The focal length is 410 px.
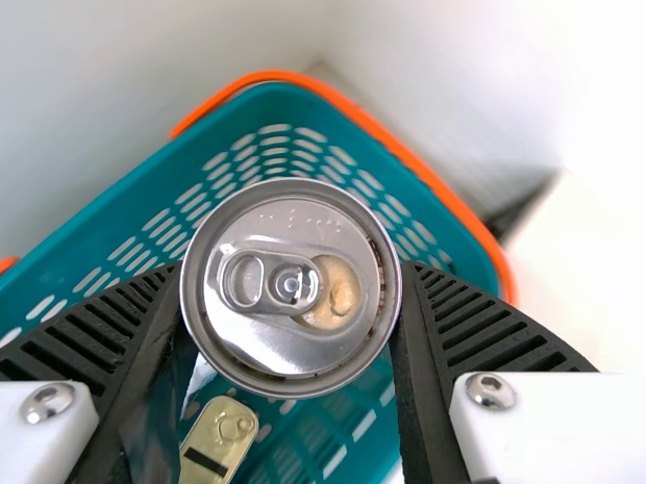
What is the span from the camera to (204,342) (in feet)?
0.336

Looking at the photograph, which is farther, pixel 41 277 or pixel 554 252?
pixel 554 252

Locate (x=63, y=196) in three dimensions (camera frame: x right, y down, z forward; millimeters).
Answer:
(-234, -41, 362)

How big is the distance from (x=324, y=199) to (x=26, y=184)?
32.3 centimetres

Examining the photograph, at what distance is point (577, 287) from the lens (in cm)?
37.6

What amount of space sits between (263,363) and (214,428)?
327 mm

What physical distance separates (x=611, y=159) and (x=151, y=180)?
1.275ft

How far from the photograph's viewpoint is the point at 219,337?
103 millimetres

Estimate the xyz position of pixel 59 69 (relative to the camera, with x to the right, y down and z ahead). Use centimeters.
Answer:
(-18.7, -12.3, 28.4)

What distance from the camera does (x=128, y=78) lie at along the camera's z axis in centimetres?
32.7

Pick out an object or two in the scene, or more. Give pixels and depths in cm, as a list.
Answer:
- gold tin [217, 442]: 38.0 cm

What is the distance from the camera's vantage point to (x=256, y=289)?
10.5 cm

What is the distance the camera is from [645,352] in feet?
1.221

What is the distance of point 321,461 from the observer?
317 mm

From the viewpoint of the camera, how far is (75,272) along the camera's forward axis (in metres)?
0.289

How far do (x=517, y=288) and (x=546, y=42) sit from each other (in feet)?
0.688

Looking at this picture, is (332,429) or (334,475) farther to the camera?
(332,429)
